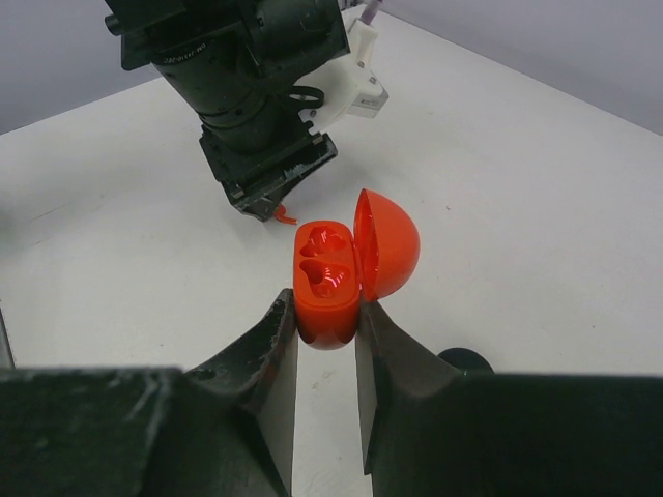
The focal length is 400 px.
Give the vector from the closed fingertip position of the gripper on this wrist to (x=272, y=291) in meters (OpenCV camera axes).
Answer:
(-0.053, 0.019, 0.219)

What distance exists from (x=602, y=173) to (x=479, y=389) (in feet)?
1.68

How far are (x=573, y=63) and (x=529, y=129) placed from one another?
14.3 cm

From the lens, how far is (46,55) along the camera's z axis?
0.60 metres

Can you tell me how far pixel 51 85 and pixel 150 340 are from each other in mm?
522

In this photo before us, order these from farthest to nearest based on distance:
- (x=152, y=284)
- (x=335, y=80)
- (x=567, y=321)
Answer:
(x=152, y=284), (x=567, y=321), (x=335, y=80)

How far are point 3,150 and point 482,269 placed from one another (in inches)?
24.05

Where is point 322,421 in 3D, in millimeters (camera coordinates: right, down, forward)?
(-8, 125, 294)

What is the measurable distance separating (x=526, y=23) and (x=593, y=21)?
0.09 metres

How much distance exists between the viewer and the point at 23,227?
17.12 inches

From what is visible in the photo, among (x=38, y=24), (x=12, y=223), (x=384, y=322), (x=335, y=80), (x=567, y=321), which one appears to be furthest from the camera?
(x=38, y=24)

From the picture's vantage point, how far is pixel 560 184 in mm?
439

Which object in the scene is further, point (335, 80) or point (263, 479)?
point (335, 80)

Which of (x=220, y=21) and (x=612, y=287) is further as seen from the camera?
(x=612, y=287)

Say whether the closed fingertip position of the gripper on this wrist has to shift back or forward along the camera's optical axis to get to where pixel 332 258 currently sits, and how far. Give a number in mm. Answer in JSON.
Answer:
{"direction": "back", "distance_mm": 18}

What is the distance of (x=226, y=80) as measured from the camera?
25.1cm

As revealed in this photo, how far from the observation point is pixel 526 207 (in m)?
0.42

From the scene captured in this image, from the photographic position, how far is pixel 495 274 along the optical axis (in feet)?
1.21

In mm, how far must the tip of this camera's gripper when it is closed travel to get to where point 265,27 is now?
166

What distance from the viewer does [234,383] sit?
0.07 metres

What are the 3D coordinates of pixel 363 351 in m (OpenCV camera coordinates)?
(0.009, 0.031, 0.127)

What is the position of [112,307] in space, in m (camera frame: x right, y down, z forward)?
(-0.201, 0.051, 0.365)

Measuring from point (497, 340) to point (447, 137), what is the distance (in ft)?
0.91

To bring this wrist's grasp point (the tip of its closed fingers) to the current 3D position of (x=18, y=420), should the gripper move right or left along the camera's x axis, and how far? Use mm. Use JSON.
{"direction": "left", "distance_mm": 23}

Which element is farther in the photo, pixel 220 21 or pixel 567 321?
pixel 567 321

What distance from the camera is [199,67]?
9.30 inches

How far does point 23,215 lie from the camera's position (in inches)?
17.54
